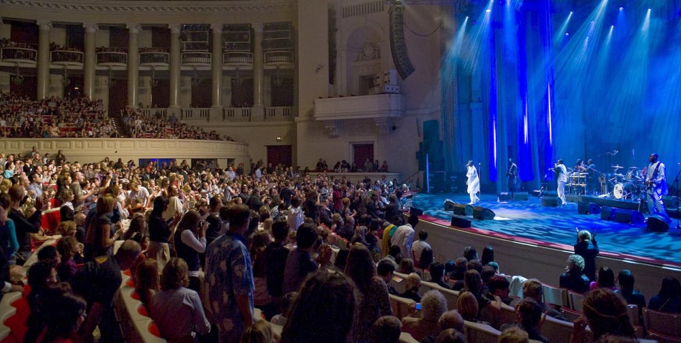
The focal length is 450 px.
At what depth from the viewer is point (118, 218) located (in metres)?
6.27

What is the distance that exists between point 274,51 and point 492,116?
13527mm

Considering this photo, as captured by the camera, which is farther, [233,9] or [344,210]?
[233,9]

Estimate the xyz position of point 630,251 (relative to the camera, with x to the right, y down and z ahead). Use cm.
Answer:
(477, 131, 736)

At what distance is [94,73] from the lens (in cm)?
2545

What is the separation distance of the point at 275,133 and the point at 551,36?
15231 mm

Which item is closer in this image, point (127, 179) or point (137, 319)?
point (137, 319)

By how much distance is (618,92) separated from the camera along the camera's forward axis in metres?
17.1

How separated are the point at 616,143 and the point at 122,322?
60.9ft

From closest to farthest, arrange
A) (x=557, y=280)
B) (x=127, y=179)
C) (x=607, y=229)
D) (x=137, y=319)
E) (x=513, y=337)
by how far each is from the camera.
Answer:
(x=513, y=337) → (x=137, y=319) → (x=557, y=280) → (x=607, y=229) → (x=127, y=179)

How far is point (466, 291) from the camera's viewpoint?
3.52 metres

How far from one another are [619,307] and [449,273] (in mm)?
3288

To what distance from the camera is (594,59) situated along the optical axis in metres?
17.7

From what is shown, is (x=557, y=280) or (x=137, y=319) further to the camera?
(x=557, y=280)

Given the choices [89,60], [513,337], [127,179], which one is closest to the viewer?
[513,337]

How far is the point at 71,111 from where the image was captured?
21.8 meters

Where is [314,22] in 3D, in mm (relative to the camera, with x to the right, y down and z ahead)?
(-1438, -8198, 24594)

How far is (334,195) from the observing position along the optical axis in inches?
486

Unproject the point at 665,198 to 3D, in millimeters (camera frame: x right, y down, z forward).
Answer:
(8730, 722, 12039)

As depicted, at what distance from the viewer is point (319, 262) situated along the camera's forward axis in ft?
13.6

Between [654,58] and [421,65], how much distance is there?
32.1ft

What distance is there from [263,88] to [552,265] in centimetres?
2245

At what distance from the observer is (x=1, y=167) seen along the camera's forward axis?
12547mm
